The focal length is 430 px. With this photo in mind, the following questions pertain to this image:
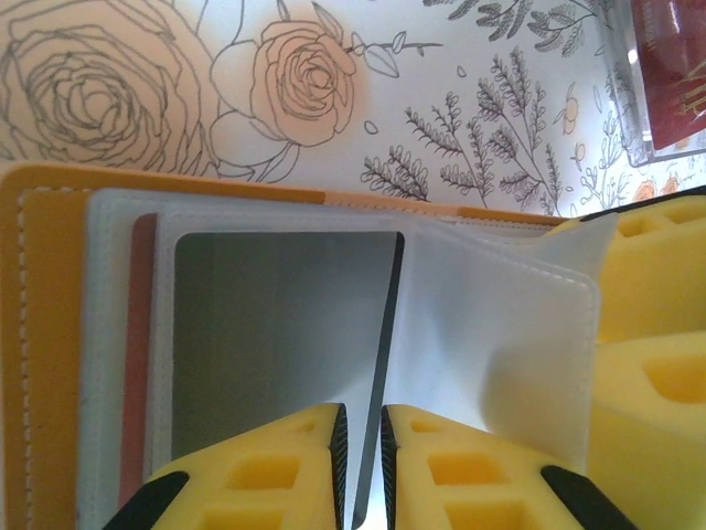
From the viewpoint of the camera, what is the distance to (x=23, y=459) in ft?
0.23

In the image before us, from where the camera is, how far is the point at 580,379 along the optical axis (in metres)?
0.06

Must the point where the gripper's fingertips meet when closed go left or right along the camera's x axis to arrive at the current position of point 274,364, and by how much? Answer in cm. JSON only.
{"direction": "left", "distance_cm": 1.9}

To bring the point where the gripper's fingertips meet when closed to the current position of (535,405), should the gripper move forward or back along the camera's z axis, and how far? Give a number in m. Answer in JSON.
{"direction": "back", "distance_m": 0.024}

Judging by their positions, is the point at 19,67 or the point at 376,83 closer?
the point at 19,67

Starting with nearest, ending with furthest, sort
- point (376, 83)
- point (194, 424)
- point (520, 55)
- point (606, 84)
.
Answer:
1. point (194, 424)
2. point (376, 83)
3. point (520, 55)
4. point (606, 84)

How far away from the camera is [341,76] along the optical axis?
3.92 inches

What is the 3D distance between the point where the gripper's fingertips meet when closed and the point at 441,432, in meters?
0.02

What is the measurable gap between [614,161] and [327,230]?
174 millimetres

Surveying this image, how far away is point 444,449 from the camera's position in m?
0.07

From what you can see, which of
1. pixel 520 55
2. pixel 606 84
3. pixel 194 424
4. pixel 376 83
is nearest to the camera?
pixel 194 424

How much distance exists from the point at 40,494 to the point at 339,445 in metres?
0.05

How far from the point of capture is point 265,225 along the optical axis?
0.277 feet

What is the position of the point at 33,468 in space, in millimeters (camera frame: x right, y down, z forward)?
(-54, 34, 71)

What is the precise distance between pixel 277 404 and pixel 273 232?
0.125 ft

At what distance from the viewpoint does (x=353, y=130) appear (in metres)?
0.10

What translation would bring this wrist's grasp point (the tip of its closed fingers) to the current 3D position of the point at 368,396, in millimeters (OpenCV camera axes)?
(1, 0, 18)

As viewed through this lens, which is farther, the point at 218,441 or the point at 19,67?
the point at 218,441

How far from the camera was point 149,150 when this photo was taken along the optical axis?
78 mm

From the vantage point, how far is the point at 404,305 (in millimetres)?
107

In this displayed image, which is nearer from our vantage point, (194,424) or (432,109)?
(194,424)

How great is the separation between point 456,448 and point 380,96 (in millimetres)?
82

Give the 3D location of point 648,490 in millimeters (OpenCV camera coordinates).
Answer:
(38, 30, 56)

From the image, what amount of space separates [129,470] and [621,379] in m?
0.08

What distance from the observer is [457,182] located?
133 mm

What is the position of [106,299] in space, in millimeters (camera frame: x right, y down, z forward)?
(-41, 6, 71)

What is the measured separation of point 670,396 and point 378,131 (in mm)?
82
